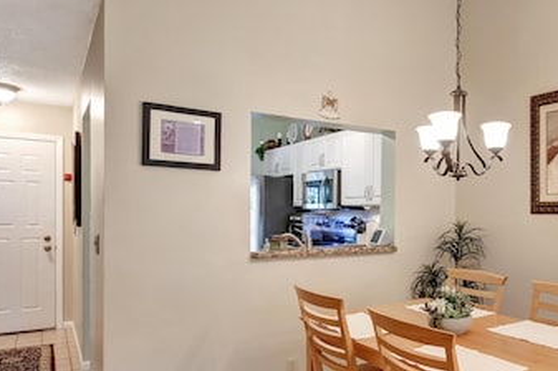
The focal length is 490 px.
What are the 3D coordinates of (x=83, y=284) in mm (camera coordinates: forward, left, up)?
(4466, 1573, -827)

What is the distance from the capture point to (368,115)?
12.0ft

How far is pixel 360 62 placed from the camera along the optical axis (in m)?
3.63

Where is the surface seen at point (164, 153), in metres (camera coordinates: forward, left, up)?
(3.00, 0.63, 0.18)

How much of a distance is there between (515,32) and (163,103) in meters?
2.57

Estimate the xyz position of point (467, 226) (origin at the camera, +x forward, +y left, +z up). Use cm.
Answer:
(388, -160, -34)

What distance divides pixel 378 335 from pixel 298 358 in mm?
1668

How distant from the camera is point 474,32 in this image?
3.87m

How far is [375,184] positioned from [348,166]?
0.48m

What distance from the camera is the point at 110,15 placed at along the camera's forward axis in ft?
9.57

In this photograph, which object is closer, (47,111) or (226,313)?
(226,313)

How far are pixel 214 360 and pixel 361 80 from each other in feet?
7.19

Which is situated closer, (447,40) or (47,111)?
(447,40)

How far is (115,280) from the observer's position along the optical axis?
9.49 ft

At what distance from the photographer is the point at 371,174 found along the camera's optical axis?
4.14 m

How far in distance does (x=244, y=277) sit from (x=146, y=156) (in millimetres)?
948

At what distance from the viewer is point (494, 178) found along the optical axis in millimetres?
3629

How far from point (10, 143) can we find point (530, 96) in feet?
17.0

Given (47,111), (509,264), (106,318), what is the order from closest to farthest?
(106,318), (509,264), (47,111)

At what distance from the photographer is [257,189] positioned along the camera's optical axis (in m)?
5.26

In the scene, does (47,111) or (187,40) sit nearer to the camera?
(187,40)

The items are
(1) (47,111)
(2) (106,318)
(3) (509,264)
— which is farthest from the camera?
(1) (47,111)

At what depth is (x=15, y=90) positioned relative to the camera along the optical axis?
5.15 meters
